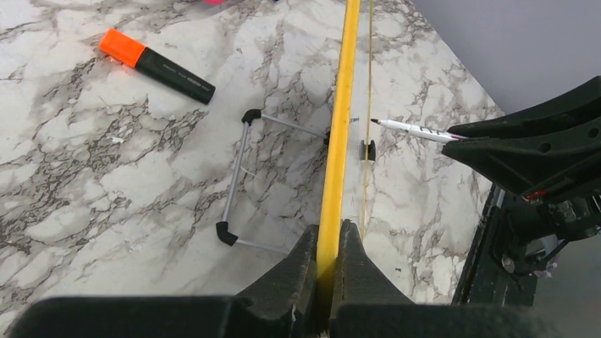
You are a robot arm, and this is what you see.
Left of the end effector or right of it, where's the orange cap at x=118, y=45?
left
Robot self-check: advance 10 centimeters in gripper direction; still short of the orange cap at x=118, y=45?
Yes
